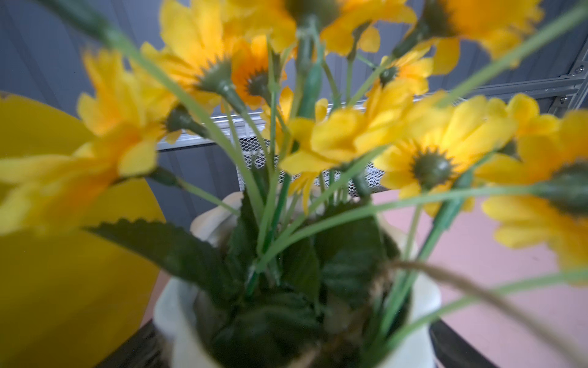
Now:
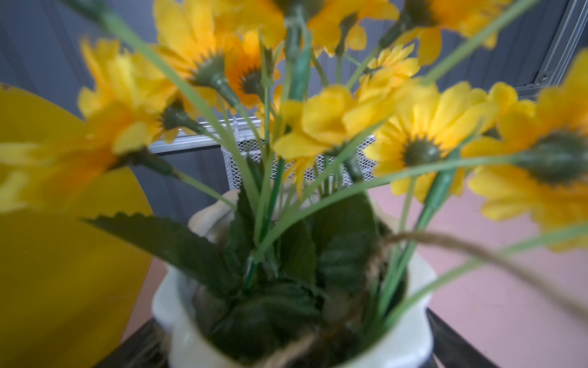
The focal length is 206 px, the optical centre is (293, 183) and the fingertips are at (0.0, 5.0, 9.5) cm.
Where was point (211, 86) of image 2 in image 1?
[217, 92]
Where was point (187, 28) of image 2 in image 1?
[194, 33]
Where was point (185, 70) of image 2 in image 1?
[191, 76]
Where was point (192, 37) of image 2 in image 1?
[199, 43]
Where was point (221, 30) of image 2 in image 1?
[230, 35]
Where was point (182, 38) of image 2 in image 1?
[188, 43]
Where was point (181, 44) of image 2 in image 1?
[187, 50]
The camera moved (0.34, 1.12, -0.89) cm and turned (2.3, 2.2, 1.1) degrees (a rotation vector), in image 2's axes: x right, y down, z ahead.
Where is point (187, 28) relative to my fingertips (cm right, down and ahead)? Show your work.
Same point in image 1: (194, 33)
Lens distortion: small, but non-square pixels can throw off triangulation
Depth by eye ≈ 8.0 cm
Right of the camera ≈ -4.1 cm
Down from the camera ≈ -5.6 cm
From the fingertips = (right, down, depth) - fingertips = (-4.1, -5.6, 8.0) - (0.0, 5.0, 9.5) = (-4.1, -10.6, -1.5) cm
Between the fingers? no
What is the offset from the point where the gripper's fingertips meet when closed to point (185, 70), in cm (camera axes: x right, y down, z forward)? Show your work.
Same point in image 1: (191, 76)
Lens distortion: small
Corrected for the turn = (191, 76) rotated by (-2.3, -2.2, -1.1) degrees = (181, 86)
Disparity in y = 86 - 70 = 16 px
Pixels from centre = 86 - 183 = -97 px
Depth = (focal length · move down - pixels from centre · move ahead) / disparity = (206 · 1.12 - (-97) · (-0.89)) / 16 = (230.72 - 86.33) / 16 = 144.39 / 16 = 9.0 cm
Right of the camera ≈ -4.8 cm
Down from the camera ≈ -4.7 cm
From the fingertips = (right, down, depth) - fingertips = (-4.8, -4.7, 9.0) - (0.0, 5.0, 9.5) = (-4.8, -9.7, -0.5) cm
Between the fingers? no
